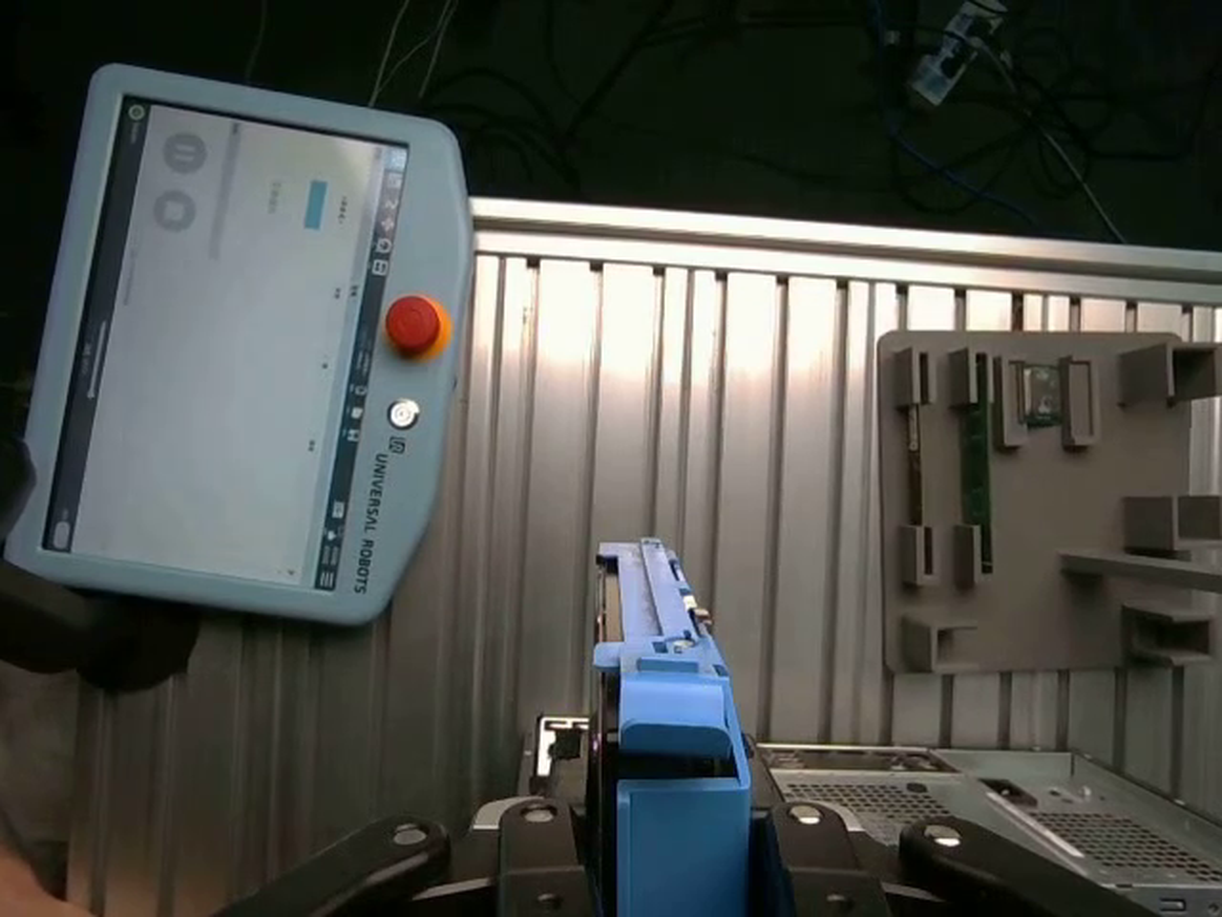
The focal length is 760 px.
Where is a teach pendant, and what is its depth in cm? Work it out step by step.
Location: (228, 346)
Edge pixels: (205, 604), (296, 96)
Apparent span = √((296 − 205)² + (604 − 96)²) = 516 px
Real span ≈ 29.4 cm
Depth = focal length × real span ÷ apparent span = 760 × 29.4 ÷ 516 = 43.3 cm
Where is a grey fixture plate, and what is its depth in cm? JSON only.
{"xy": [1043, 497], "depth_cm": 48.0}
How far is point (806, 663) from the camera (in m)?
0.475
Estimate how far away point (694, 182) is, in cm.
132.7
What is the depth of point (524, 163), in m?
1.308
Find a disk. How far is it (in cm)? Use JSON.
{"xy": [657, 719], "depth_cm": 10.9}
